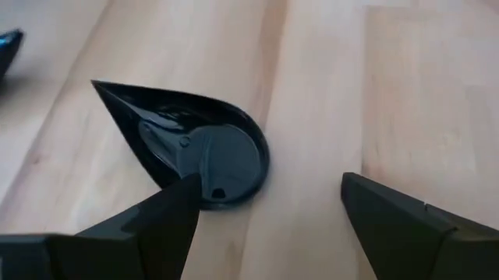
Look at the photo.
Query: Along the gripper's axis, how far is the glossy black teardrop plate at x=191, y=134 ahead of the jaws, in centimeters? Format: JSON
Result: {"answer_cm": 1.3}
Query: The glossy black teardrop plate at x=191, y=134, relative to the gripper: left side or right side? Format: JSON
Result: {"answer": "left"}
